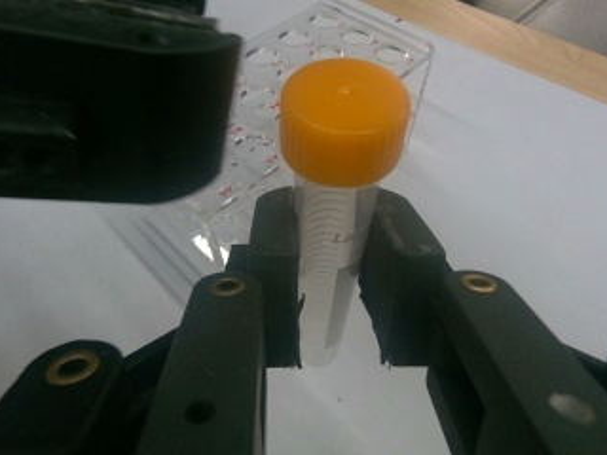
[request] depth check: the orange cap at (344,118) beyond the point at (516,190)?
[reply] No.
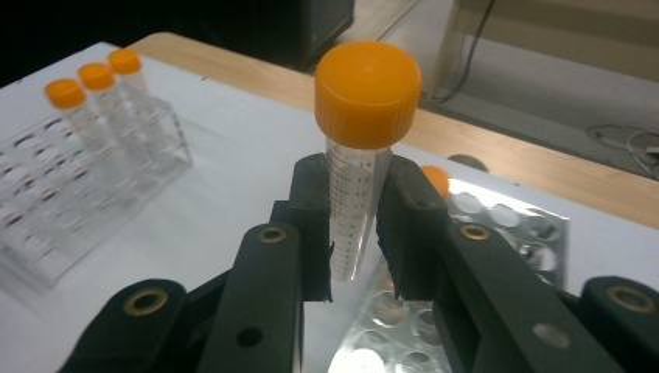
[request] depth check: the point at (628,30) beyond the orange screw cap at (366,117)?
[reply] Yes.
